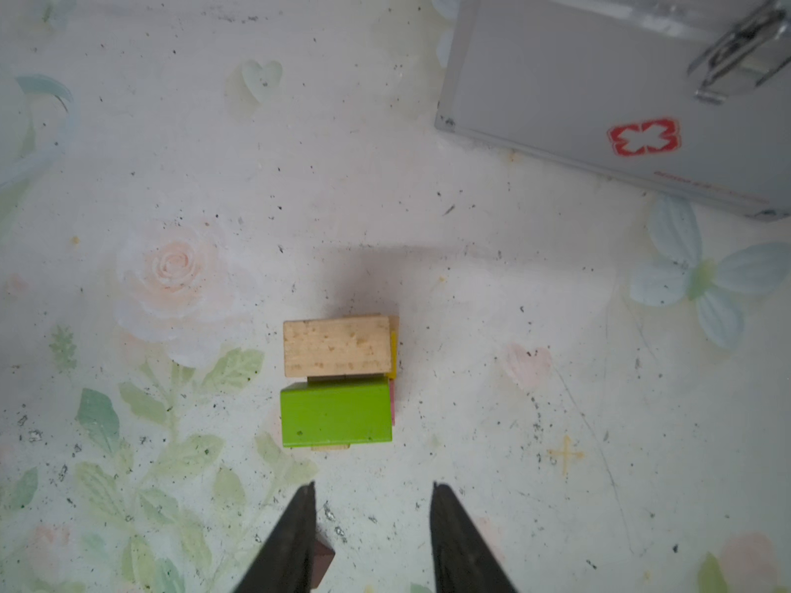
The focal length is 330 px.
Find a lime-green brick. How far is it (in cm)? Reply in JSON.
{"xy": [333, 412], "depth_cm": 17.9}
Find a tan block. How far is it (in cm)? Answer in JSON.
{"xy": [327, 347], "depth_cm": 18.1}
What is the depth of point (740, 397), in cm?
23.7
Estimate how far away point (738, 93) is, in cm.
15.3
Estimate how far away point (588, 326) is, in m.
0.245
